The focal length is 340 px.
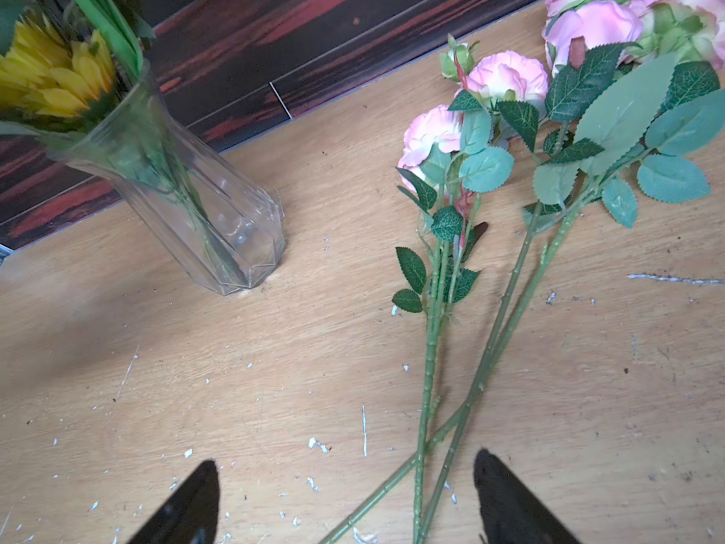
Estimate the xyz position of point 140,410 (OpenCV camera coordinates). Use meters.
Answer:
(-0.221, 0.129, 0.322)

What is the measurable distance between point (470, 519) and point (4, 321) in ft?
2.33

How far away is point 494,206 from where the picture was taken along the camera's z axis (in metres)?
0.30

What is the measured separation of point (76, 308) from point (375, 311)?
44.7 centimetres

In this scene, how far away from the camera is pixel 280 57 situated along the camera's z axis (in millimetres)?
446

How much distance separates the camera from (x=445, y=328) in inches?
10.17

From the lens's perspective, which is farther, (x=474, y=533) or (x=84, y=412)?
(x=84, y=412)

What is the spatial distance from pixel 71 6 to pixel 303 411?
29.9cm

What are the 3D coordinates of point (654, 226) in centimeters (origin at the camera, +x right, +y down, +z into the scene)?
(19.5, -2.8, 24.4)

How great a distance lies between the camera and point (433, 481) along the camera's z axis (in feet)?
0.70

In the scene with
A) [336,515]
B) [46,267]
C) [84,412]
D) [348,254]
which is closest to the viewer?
[336,515]

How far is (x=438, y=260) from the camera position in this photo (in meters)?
0.27

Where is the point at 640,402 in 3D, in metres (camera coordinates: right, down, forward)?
(0.153, 0.068, 0.199)

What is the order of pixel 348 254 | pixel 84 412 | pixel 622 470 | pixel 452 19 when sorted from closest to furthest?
pixel 622 470 < pixel 348 254 < pixel 84 412 < pixel 452 19

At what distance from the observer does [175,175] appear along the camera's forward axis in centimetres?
26.6

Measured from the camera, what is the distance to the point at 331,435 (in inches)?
9.73

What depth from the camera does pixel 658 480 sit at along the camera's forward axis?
0.18m

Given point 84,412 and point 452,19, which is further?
point 452,19

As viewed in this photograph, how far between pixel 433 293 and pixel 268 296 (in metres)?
0.17

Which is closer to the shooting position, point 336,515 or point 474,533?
point 474,533

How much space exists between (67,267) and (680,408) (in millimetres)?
728

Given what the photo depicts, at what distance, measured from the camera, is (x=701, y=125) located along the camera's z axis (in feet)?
0.80

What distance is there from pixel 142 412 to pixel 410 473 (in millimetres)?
268
